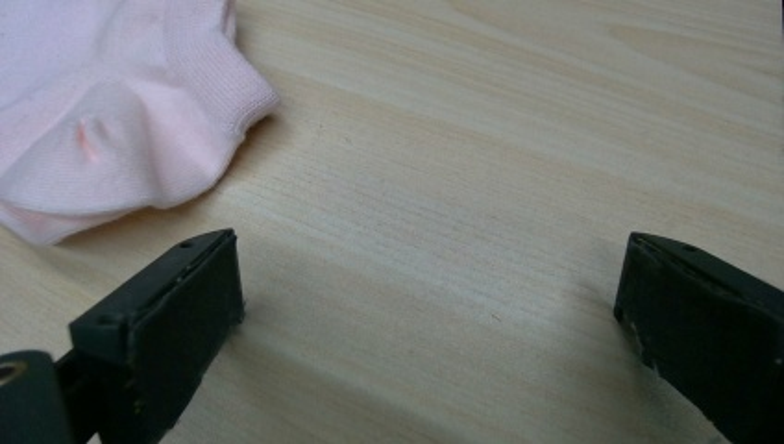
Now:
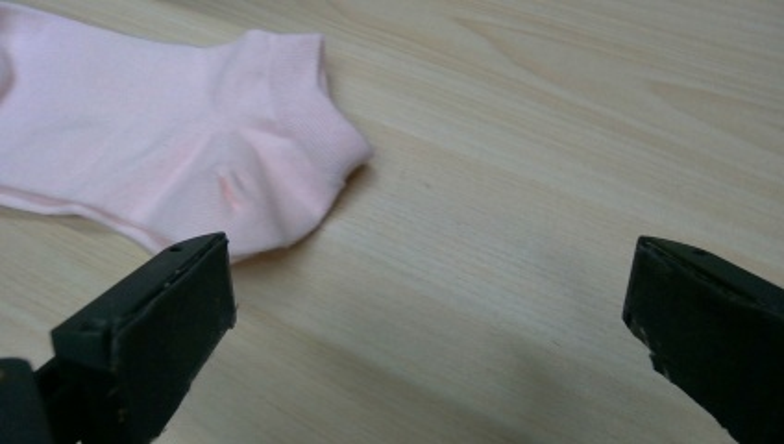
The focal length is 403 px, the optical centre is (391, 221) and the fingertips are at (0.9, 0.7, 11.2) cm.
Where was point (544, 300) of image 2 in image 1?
[482, 266]
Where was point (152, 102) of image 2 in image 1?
[30, 56]
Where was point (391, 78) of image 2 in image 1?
[315, 28]
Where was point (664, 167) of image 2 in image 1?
[627, 113]
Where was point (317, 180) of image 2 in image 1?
[212, 133]
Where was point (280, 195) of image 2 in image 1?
[165, 151]
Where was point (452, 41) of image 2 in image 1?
out of view
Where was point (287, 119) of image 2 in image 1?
[179, 65]
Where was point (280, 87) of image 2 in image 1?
[175, 31]
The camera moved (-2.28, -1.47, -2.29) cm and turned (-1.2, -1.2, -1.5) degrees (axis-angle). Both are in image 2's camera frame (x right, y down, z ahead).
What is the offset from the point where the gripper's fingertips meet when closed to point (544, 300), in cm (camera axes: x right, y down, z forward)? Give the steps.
In image 1: (482, 266)
Lens distortion: small
Without the rotation = (482, 266) rotated by (1.2, 1.2, 1.5) degrees = (490, 260)
Disparity in x = 490 - 544 = -54 px
Pixels from centre = 490 - 391 = 99 px
Depth = (focal length * move right - pixels from centre * move ahead) / disparity = (403 * (-2.28) - 99 * (-2.29)) / (-54) = (-918.84 - (-226.71)) / (-54) = -692.13 / (-54) = 12.8 cm
Right of the camera = (x - centre x) * depth / focal length = (544 - 391) * 12.8 / 403 = 4.9 cm
Down from the camera = (y - centre y) * depth / focal length = (300 - 221) * 12.8 / 403 = 2.5 cm
Offset = (right, down, depth) - fingertips = (4.9, 2.5, 12.8) - (0.9, 0.7, 11.2) = (4.0, 1.8, 1.6) cm
Between the fingers? no
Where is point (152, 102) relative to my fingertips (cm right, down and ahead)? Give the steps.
In image 1: (30, 56)
Lens distortion: small
Without the rotation = (30, 56) rotated by (1.2, 1.2, 1.5) degrees = (46, 40)
Disparity in x = 46 - 152 = -106 px
Pixels from centre = 46 - 391 = -345 px
Depth = (focal length * move right - pixels from centre * move ahead) / disparity = (403 * (-2.28) - (-345) * (-2.29)) / (-106) = (-918.84 - 790.05) / (-106) = -1708.89 / (-106) = 16.1 cm
Right of the camera = (x - centre x) * depth / focal length = (152 - 391) * 16.1 / 403 = -9.5 cm
Down from the camera = (y - centre y) * depth / focal length = (102 - 221) * 16.1 / 403 = -4.8 cm
Offset = (right, down, depth) - fingertips = (-9.5, -4.8, 16.1) - (0.9, 0.7, 11.2) = (-10.4, -5.5, 4.9) cm
Between the fingers? no
